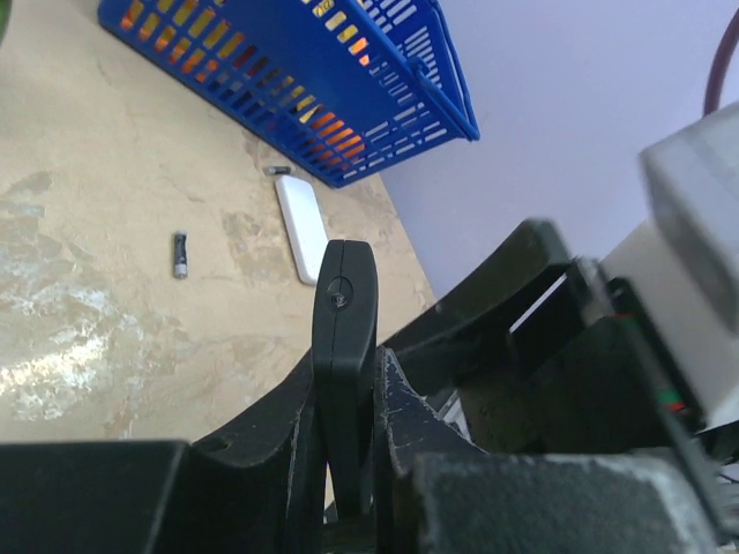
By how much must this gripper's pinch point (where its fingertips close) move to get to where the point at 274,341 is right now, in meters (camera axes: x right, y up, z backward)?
(-0.091, -0.034, -0.288)

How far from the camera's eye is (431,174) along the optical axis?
0.768m

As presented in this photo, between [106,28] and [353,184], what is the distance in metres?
0.362

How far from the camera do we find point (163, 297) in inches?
14.08

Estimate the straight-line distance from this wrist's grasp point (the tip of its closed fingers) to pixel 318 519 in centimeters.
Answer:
5.4

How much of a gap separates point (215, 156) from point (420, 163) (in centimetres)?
39.8

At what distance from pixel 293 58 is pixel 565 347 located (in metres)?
0.404

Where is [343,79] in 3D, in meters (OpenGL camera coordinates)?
(-0.035, 0.209, -0.464)

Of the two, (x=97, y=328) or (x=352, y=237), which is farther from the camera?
(x=352, y=237)

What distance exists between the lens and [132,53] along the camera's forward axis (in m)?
0.427

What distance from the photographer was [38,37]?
0.355m

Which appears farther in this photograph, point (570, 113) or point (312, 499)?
point (570, 113)

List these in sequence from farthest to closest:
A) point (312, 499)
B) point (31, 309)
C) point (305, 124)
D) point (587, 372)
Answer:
point (305, 124)
point (31, 309)
point (587, 372)
point (312, 499)

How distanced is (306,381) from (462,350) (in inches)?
3.49

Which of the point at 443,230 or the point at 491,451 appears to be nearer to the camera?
the point at 491,451

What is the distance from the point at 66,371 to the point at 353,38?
14.28 inches

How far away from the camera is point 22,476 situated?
0.103ft

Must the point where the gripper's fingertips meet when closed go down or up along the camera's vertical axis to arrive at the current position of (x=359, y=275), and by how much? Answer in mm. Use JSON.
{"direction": "up", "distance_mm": 26}

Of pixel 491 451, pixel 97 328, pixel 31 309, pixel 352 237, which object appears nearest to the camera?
pixel 491 451

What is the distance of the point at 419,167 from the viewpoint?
30.52 inches

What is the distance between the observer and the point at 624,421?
0.127m

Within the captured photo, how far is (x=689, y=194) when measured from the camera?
0.100 metres

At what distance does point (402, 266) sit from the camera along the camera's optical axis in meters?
0.717

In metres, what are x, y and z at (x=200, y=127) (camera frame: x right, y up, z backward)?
(-0.183, 0.159, -0.464)

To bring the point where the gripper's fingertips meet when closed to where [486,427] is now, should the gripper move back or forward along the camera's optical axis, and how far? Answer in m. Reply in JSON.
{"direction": "forward", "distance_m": 0.039}

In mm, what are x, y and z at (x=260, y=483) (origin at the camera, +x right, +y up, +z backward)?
(-14, -24, -53)

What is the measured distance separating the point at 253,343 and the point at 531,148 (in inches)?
20.17
